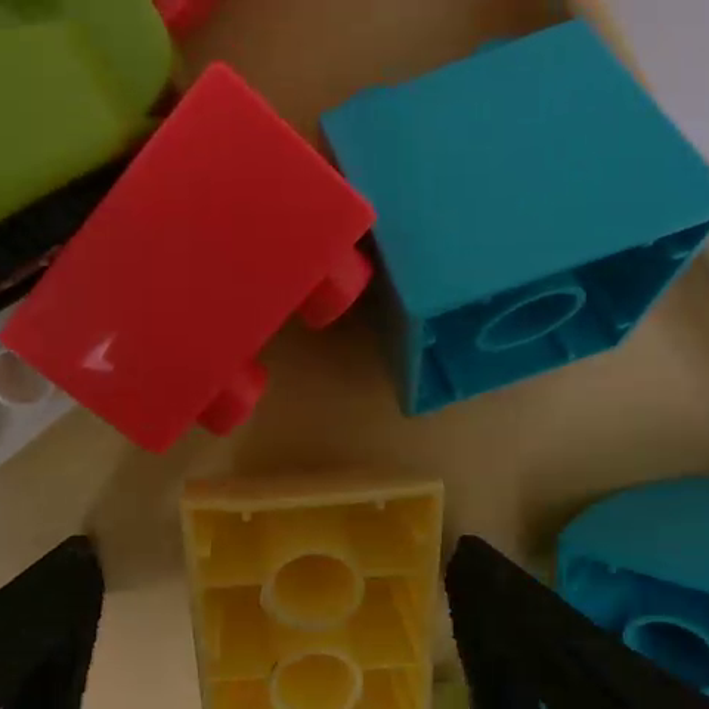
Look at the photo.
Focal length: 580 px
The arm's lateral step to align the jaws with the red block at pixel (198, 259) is 0.007 m left.
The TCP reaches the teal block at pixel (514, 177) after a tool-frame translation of 0.025 m right, 0.064 m up and 0.009 m back.
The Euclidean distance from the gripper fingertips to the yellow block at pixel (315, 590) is 0.018 m.
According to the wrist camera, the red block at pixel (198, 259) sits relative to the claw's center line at 0.058 m up.
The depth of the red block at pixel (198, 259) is 0.052 m.
